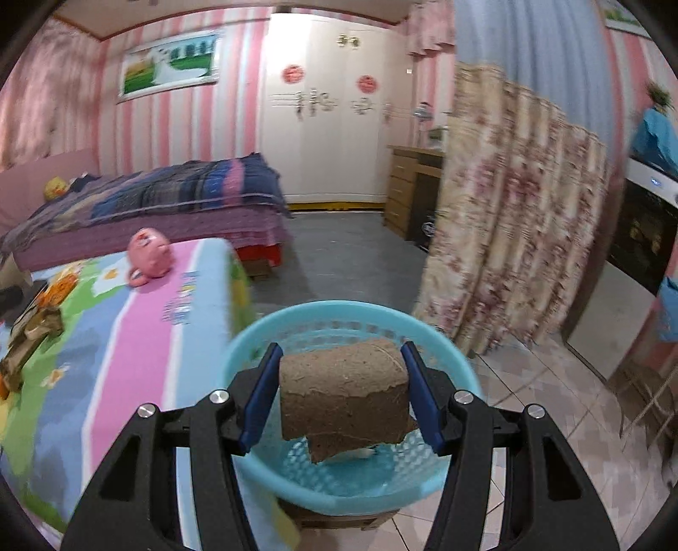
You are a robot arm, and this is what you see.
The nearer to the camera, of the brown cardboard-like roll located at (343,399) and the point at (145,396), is the brown cardboard-like roll located at (343,399).
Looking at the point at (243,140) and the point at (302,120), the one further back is the point at (243,140).
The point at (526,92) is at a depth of 1.4 ft.
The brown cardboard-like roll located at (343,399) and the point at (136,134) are 11.5 ft apart.
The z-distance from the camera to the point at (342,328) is 1.1 ft.
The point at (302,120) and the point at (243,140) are 2.8 ft apart.
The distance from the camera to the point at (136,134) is 6.6 ft.
